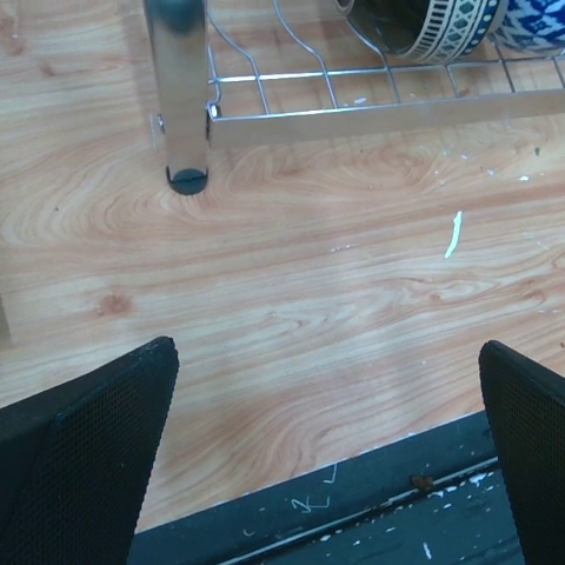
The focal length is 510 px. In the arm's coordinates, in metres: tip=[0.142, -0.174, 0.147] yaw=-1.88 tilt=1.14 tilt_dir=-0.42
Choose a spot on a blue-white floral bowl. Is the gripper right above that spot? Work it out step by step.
Blue-white floral bowl: at (545, 26)
Where the gripper would land: (264, 381)
Gap right in the picture: about 0.126 m
Gap up in the picture: about 0.183 m
Picture right, in the arm's axes = (cos(yaw), sin(yaw)) = (cos(-1.88), sin(-1.88)) = (-0.304, -0.953)
Picture up, in the arm's axes = (-sin(yaw), cos(yaw)) = (0.953, -0.304)
Move = gap right * picture right + gap up * picture up = 0.126 * (-0.304, -0.953) + 0.183 * (0.953, -0.304) = (0.136, -0.176) m
Goal = tip + move = (0.142, -0.174) + (0.136, -0.176) = (0.278, -0.350) m
Distance to move = sqrt(0.136^2 + (-0.176)^2) = 0.222 m
Lined up (within 0.02 m)? 0.222 >= 0.02, so no
